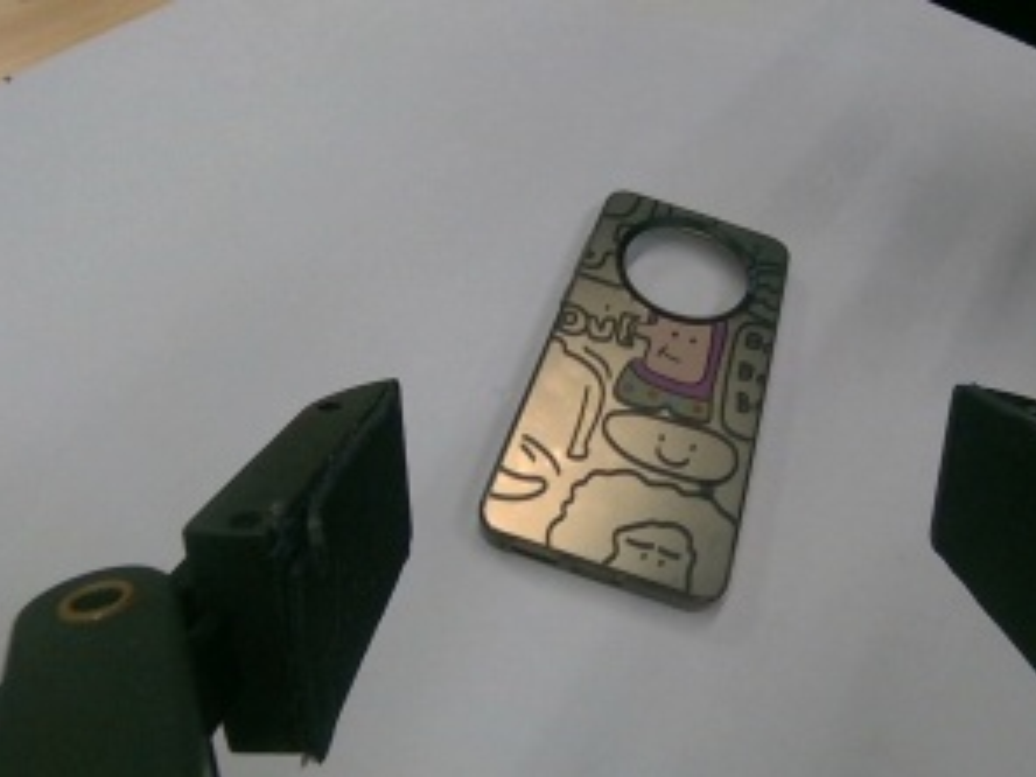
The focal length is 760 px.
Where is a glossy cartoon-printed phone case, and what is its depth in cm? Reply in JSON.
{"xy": [614, 498], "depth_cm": 23.8}
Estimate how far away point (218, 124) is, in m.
0.317
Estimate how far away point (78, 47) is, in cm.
32.9
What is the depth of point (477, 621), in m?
0.222
